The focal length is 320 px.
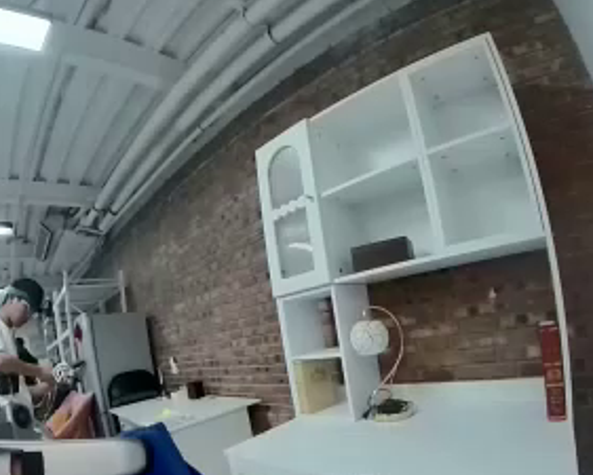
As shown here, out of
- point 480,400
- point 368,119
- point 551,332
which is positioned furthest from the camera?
point 368,119

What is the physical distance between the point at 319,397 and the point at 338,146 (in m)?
1.081

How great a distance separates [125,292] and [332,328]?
2872mm

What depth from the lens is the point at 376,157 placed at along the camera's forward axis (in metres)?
1.361

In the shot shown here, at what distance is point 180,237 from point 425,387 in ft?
7.128

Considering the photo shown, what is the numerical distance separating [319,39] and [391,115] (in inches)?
31.22

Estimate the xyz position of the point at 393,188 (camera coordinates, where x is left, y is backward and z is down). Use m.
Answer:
(-0.361, -1.209, -0.195)

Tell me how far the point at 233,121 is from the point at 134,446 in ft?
7.655

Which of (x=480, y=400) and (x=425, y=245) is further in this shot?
(x=425, y=245)

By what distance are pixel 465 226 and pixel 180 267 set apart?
7.042 ft

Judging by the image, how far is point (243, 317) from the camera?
6.429ft

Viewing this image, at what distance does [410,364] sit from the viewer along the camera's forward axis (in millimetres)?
1178

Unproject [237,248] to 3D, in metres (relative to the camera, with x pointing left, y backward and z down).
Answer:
(0.373, -2.070, 0.060)

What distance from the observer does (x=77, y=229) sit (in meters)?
3.382

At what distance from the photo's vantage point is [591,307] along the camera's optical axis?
2.507 feet

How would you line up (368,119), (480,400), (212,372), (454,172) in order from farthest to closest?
(212,372), (368,119), (454,172), (480,400)

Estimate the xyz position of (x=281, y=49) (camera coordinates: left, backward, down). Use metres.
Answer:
(0.103, -1.738, -1.022)

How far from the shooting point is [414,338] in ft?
3.891

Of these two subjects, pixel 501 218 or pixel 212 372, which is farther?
pixel 212 372

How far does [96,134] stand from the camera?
104.43 inches

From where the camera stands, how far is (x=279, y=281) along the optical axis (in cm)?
129.3

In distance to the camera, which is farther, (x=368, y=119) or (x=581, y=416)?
(x=368, y=119)

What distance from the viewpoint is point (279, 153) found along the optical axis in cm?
139.8
